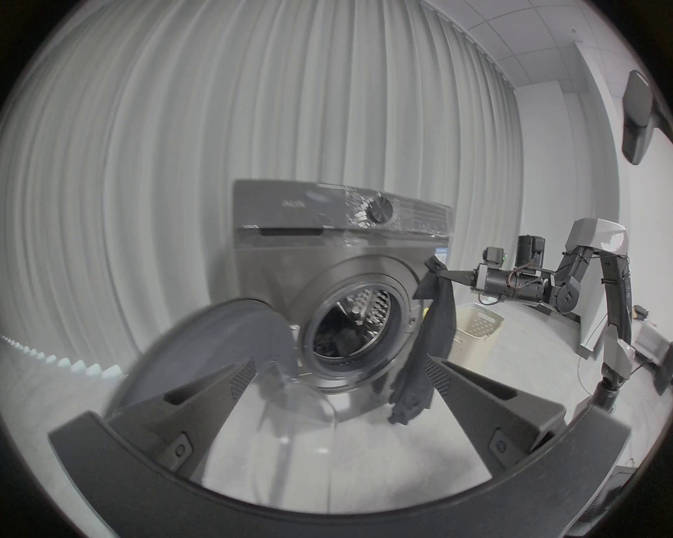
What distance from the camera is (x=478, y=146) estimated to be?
3.295 ft

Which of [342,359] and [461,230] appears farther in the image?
[461,230]

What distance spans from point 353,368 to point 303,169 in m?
0.784

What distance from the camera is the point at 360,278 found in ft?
1.419

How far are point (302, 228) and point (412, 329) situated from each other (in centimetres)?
48.9

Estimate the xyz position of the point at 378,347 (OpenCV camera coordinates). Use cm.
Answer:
(14.4, 27.2, 58.8)

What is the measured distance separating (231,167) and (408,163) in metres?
0.860

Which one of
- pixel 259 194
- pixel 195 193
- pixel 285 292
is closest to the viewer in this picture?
pixel 259 194

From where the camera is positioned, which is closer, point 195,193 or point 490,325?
point 195,193

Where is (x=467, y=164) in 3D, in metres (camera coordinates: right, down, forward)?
(0.920, -0.729, 0.998)

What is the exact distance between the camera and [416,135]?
80.1 centimetres

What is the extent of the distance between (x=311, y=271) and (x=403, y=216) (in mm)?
255

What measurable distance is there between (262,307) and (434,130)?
1.266m

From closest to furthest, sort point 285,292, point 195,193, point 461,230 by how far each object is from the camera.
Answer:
point 285,292
point 195,193
point 461,230

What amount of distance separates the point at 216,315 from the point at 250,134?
2.424 ft

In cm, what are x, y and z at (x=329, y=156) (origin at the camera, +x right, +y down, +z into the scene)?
(-3.4, -52.1, 76.5)

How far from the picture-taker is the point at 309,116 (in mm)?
638

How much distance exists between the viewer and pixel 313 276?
1.228 feet

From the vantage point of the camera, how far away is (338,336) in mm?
609

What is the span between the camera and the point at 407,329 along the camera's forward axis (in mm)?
566

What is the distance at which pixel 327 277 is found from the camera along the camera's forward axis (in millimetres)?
395

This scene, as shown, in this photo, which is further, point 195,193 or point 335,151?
point 335,151

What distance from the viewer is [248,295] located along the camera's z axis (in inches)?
13.09
